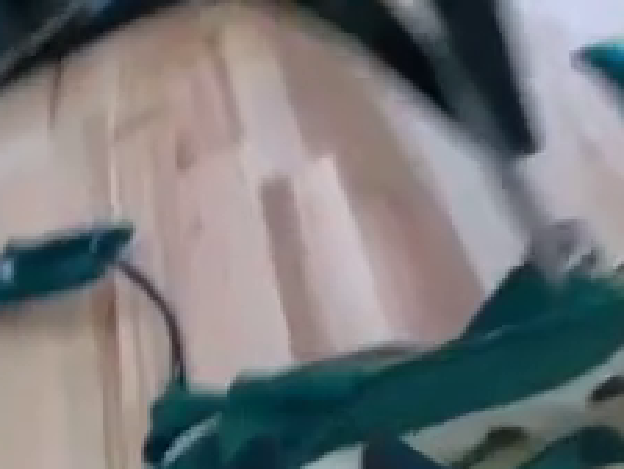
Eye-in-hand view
[request] Distance of the spot at pixel (95, 51) from the lens? Round it.
[reply] Approx. 64 centimetres.
[request] How far apart are the spot at pixel (20, 353) and the spot at pixel (192, 284) in real space, point to point? Round it.
[reply] Approx. 10 centimetres.
[request] Taking depth into account, what's the distance between the spot at pixel (603, 203) and the spot at pixel (198, 384)? Round it.
[reply] Approx. 20 centimetres.
[request] For this image, determine the depth of the spot at pixel (467, 290). Round it.
[reply] Approx. 39 centimetres.
[request] What's the z-distance of the spot at pixel (603, 203) from the camera? Round it.
[reply] Approx. 39 centimetres.
[request] Is the spot at pixel (192, 284) more distant from the camera than 100 centimetres? True or false?
[reply] False.
[request] Need depth of the spot at pixel (198, 384) from the camera. Round it.
[reply] Approx. 41 centimetres.
[request] What is the distance between the camera and the spot at pixel (594, 142)? Round it.
[reply] Approx. 42 centimetres.
